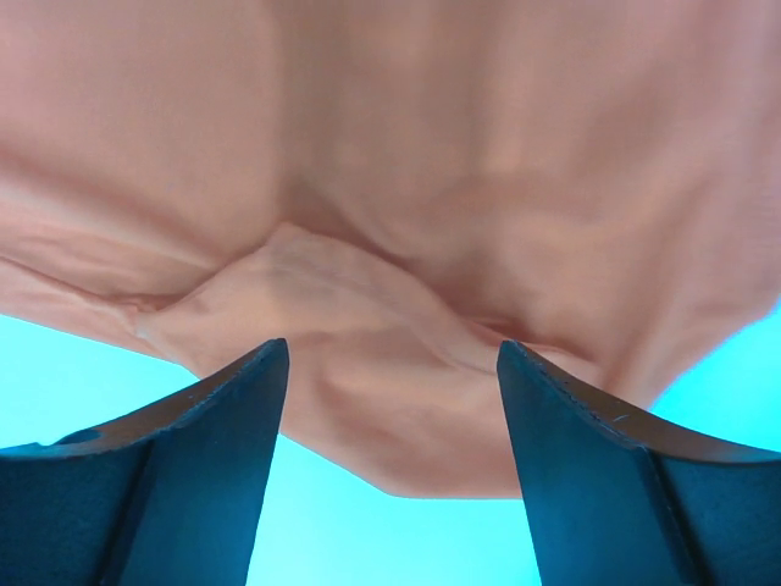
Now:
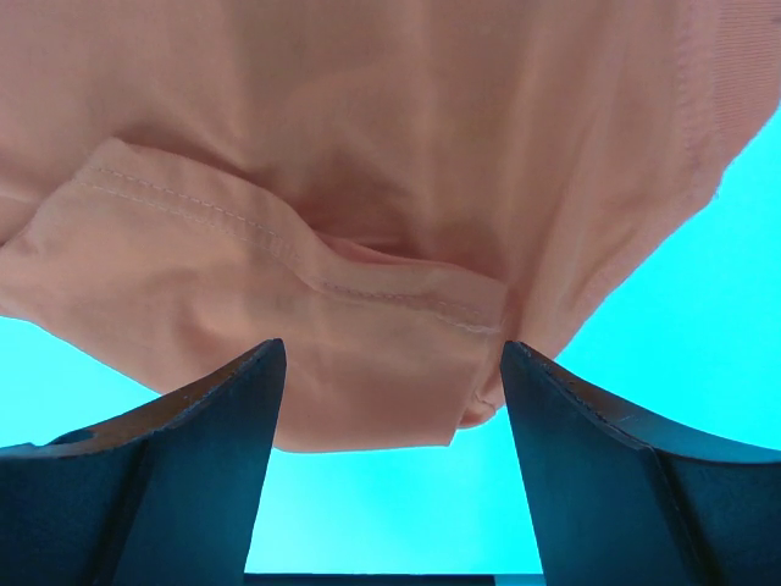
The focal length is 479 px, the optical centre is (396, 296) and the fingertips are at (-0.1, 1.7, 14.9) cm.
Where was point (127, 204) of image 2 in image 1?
[291, 276]
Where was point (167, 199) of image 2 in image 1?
[326, 275]
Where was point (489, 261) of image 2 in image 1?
[588, 348]
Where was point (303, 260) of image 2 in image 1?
[430, 331]
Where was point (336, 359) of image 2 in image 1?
[447, 418]
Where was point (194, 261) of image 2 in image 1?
[337, 327]
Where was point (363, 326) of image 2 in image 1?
[474, 391]
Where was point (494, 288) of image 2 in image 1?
[588, 368]
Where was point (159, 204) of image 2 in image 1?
[318, 278]
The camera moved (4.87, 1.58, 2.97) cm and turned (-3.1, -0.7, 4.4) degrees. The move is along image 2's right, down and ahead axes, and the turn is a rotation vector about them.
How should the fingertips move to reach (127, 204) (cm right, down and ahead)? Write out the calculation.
Match in image 1: (291, 276)
Lens distortion: small
Corrected for the turn = (291, 276) rotated by (3.1, 0.7, -4.4) degrees = (295, 258)
Shift in x = 295 - 127 = 168 px
Pixels from centre = 295 - 396 = -101 px
Depth = (focal length · move right - pixels from centre · move ahead) / shift = (479 · 4.87 - (-101) · 2.97) / 168 = (2332.73 - (-299.97)) / 168 = 2632.7 / 168 = 15.7 cm
Right of the camera = (x - centre x) · depth / focal length = (127 - 396) · 15.7 / 479 = -8.8 cm
Down from the camera = (y - centre y) · depth / focal length = (204 - 296) · 15.7 / 479 = -3.0 cm
From the fingertips = (right, down, depth) - fingertips = (-8.8, -3.0, 15.7) - (-0.1, 1.7, 14.9) = (-8.7, -4.7, 0.8) cm
Would closing now pinch that exact spot? no
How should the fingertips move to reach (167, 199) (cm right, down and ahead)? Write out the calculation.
Match in image 1: (326, 275)
Lens distortion: small
Corrected for the turn = (326, 275) rotated by (3.1, 0.7, -4.4) degrees = (329, 254)
Shift in x = 329 - 167 = 162 px
Pixels from centre = 329 - 396 = -67 px
Depth = (focal length · move right - pixels from centre · move ahead) / shift = (479 · 4.87 - (-67) · 2.97) / 162 = (2332.73 - (-198.99)) / 162 = 2531.72 / 162 = 15.6 cm
Right of the camera = (x - centre x) · depth / focal length = (167 - 396) · 15.6 / 479 = -7.5 cm
Down from the camera = (y - centre y) · depth / focal length = (199 - 296) · 15.6 / 479 = -3.2 cm
From the fingertips = (right, down, depth) - fingertips = (-7.5, -3.2, 15.6) - (-0.1, 1.7, 14.9) = (-7.4, -4.9, 0.7) cm
Would closing now pinch that exact spot? no
